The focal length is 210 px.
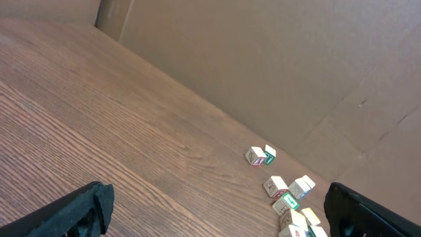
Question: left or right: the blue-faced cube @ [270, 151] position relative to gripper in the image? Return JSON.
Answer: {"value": "right"}

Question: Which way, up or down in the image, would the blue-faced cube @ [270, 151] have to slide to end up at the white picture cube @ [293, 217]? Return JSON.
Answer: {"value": "down"}

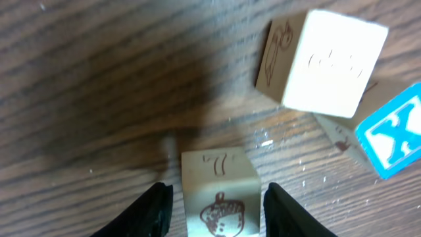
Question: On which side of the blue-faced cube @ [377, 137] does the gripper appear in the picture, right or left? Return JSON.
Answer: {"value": "left"}

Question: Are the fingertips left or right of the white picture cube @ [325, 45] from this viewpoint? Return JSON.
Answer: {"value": "left"}

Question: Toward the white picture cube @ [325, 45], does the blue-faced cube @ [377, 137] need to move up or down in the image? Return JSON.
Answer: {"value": "up"}

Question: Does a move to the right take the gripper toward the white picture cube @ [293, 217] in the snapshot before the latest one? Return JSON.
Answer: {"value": true}

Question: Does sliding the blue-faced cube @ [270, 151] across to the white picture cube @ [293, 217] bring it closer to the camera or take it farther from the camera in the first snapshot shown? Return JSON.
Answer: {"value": "closer"}

